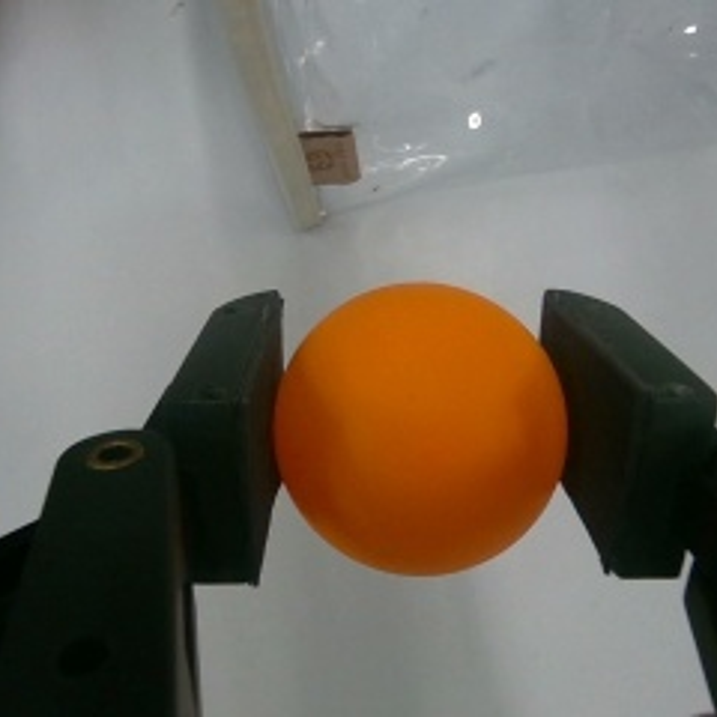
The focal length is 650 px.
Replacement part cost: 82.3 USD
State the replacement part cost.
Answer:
82.3 USD
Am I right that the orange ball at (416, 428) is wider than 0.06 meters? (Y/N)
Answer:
N
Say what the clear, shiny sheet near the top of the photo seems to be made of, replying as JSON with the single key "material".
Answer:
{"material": "plastic"}
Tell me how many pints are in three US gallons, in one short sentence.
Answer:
There are 24 US pints in three US gallons.
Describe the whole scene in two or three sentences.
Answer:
A dark two-jawed gripper holds a smooth orange ball above a pale surface. Behind it, a clear, shiny sheet with a cream-coloured strip along one edge lies near the top of the photo, with a small brown square beside the strip.
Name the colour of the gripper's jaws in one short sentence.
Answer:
The gripper's jaws are a dark, nearly black colour.
